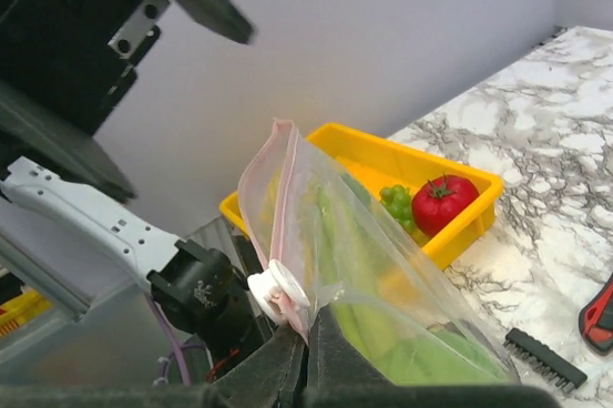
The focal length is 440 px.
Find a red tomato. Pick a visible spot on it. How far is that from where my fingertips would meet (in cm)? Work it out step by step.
Where the fingertips would meet: pixel (313, 312), depth ≈ 14.9 cm
Red tomato: pixel (445, 196), depth ≈ 50.9 cm
Ahead = object depth − fingertip depth = 50.9 − 14.9 = 36.0 cm
Right of the fingertips ≈ 13.9 cm
Down from the fingertips ≈ -8.8 cm
Straight-line distance = √(ahead² + right² + down²) = √(36.0² + 13.9² + (-8.8)²) = 39.6 cm
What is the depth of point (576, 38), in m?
0.76
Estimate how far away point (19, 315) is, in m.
1.73
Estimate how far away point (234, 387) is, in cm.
7.8
